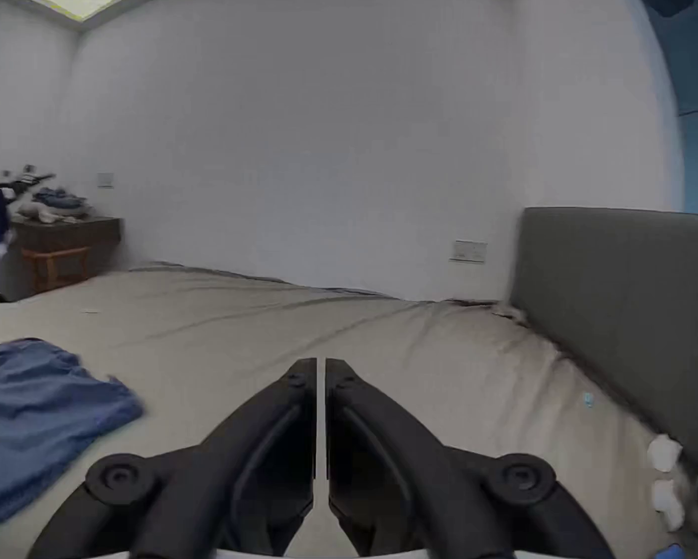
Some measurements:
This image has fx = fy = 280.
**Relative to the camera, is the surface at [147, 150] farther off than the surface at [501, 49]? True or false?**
true

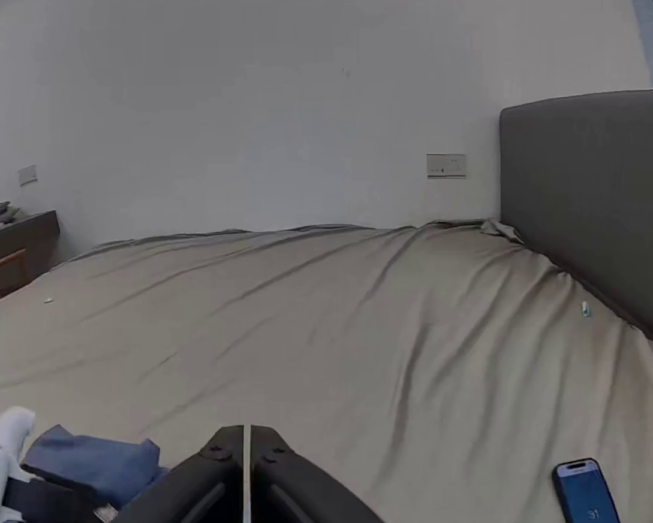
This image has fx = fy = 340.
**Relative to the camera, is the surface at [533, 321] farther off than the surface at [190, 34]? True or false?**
false

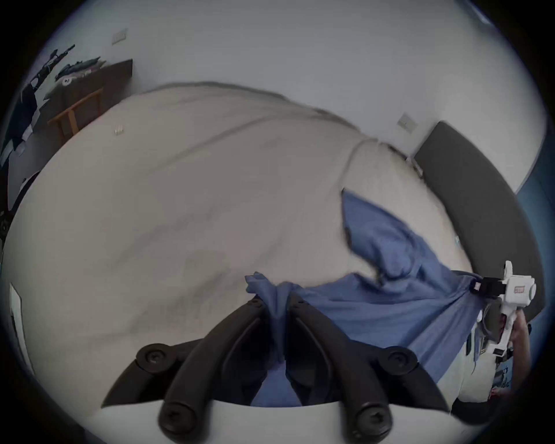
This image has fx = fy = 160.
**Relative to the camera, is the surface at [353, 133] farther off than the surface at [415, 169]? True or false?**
false

